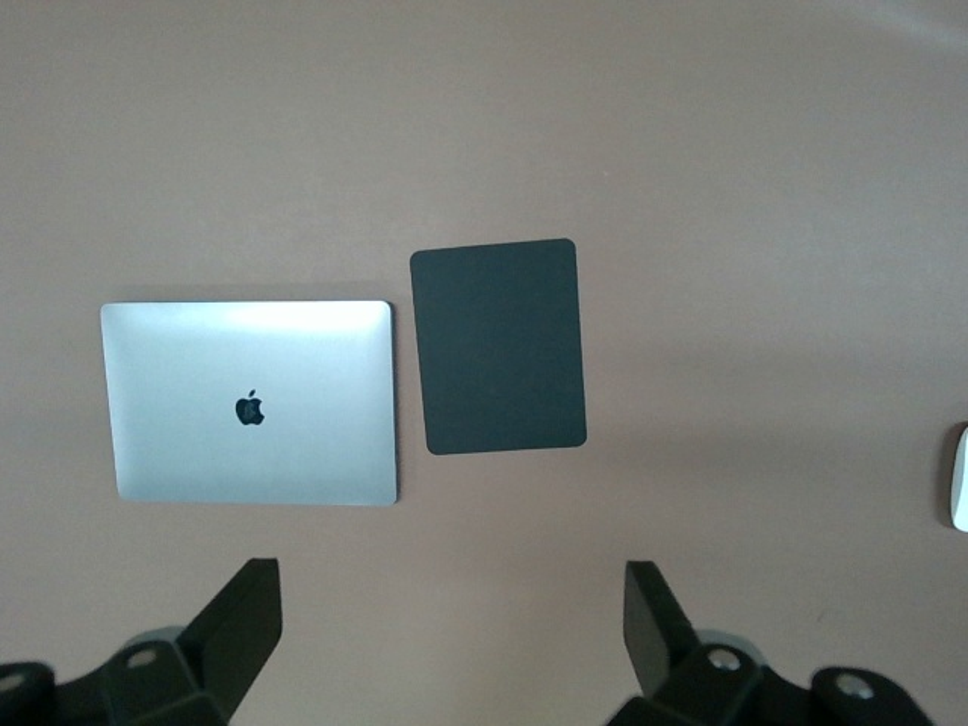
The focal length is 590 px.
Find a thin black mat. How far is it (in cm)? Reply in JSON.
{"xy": [499, 345], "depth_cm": 59.0}
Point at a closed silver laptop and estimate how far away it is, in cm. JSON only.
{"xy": [248, 403], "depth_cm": 60.4}
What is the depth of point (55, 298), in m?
0.610
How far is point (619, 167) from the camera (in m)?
0.564
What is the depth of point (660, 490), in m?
0.603
